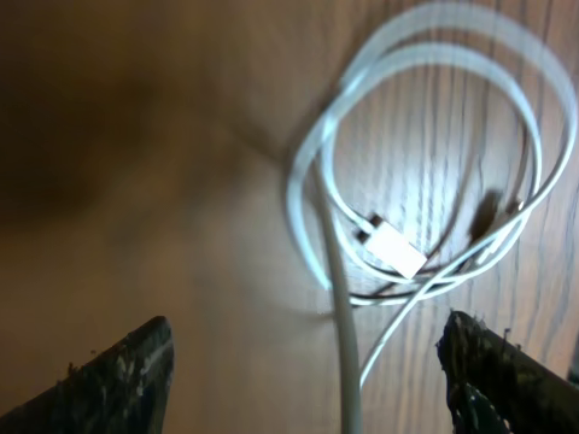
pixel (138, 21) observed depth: 123 millimeters
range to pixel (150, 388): 78 millimeters
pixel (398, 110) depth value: 145 millimeters
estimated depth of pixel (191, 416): 172 millimeters
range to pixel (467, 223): 164 millimeters
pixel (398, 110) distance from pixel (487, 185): 52 millimeters
